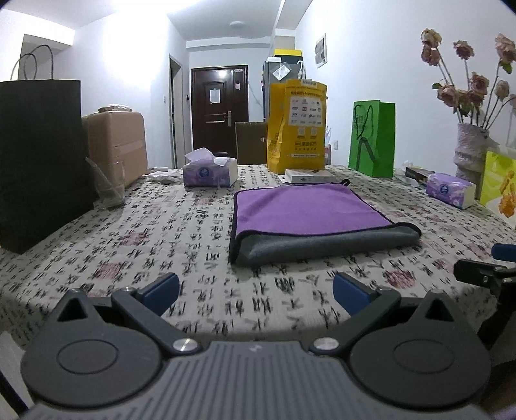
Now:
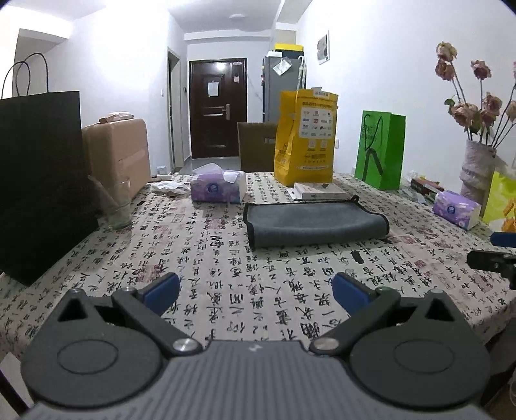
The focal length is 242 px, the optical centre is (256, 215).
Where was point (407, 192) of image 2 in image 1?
[401, 179]
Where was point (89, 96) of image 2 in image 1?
[92, 101]
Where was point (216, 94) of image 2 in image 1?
[218, 101]
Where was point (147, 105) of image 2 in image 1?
[149, 110]
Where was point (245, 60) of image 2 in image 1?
[246, 67]
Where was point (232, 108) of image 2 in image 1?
[233, 115]
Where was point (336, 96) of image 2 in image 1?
[325, 86]
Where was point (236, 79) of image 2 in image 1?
[237, 86]
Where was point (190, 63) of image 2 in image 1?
[192, 71]
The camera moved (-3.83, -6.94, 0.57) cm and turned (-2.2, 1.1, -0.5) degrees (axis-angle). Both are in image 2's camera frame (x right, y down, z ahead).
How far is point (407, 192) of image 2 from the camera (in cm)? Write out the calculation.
Same point in image 1: (401, 179)
Lens distortion: too large to triangulate
Depth by eye ≈ 71.9 cm
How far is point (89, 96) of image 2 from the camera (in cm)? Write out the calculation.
Same point in image 1: (92, 101)
Lens distortion: too large to triangulate
Depth by eye ≈ 184.7 cm
